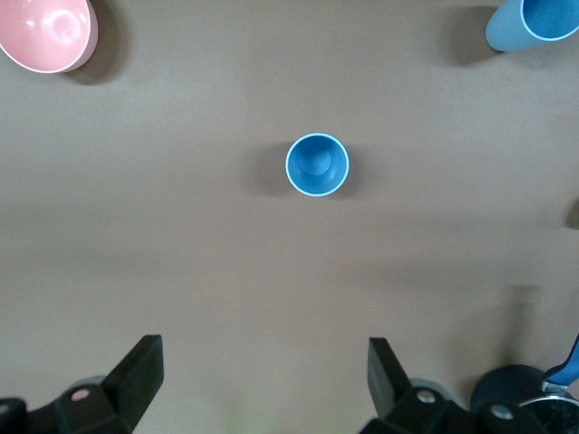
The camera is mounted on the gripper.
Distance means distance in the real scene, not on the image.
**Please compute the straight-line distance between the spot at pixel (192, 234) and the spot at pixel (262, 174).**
~15.3 cm

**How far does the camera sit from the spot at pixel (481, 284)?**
~57.7 cm

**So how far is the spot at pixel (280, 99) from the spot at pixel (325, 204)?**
~17.4 cm

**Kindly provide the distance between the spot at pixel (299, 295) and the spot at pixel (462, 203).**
~30.0 cm

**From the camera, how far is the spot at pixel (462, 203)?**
~54.7 cm

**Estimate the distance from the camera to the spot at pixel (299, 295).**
~59.2 cm

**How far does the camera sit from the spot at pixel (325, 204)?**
~55.5 cm

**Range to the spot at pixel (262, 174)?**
~54.6 cm

